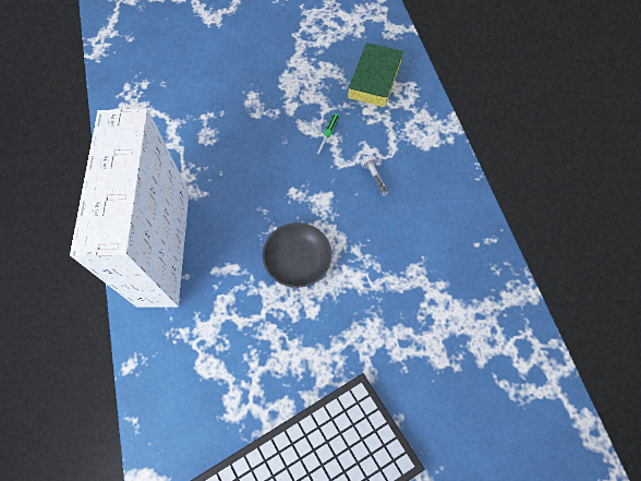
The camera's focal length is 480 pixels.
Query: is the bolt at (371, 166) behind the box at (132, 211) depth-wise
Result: yes
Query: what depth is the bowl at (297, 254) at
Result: 69 centimetres
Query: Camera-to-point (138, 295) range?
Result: 60 centimetres
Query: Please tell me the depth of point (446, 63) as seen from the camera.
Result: 184 centimetres
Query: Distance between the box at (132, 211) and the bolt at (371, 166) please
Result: 38 centimetres
